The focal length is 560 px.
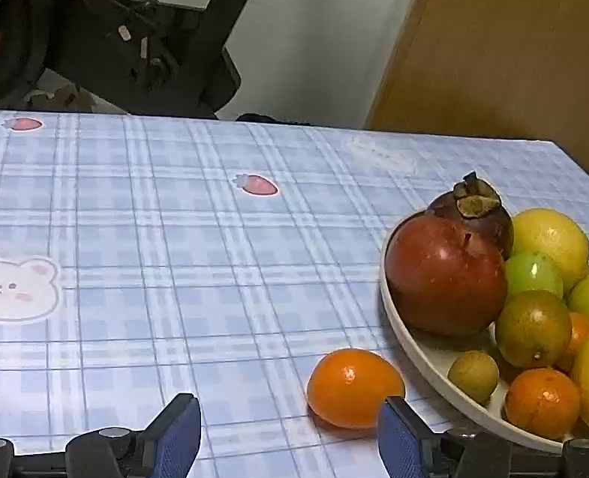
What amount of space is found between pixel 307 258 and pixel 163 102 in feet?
2.626

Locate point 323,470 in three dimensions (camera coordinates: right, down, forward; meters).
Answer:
(0.013, 0.100, 0.228)

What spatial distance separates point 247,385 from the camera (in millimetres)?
253

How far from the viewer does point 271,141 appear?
1.437 feet

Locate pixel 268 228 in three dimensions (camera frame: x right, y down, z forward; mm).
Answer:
(-16, -7, 350)

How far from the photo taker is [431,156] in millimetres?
497

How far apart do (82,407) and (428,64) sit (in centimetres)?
54.2

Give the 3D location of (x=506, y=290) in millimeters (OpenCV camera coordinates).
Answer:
(113, 26, 283)

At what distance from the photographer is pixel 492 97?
62.4cm

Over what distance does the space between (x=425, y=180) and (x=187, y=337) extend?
0.266m

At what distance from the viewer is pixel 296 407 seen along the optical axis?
0.823 ft

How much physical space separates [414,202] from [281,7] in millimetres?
926

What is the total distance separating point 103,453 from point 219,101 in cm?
103.3

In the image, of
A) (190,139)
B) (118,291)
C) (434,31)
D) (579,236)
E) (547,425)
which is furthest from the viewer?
(434,31)

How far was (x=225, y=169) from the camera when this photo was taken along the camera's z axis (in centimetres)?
38.9

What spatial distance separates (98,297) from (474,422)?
7.91 inches

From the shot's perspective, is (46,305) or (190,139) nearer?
(46,305)

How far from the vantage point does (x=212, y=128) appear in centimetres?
43.3

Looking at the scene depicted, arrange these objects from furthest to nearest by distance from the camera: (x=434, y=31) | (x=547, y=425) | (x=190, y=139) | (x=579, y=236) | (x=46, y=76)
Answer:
(x=46, y=76)
(x=434, y=31)
(x=190, y=139)
(x=579, y=236)
(x=547, y=425)

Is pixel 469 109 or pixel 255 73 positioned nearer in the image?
pixel 469 109

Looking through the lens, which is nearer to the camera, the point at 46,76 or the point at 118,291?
the point at 118,291

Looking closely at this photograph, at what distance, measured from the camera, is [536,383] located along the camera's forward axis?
253 mm

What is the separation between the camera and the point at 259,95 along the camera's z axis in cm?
132.4
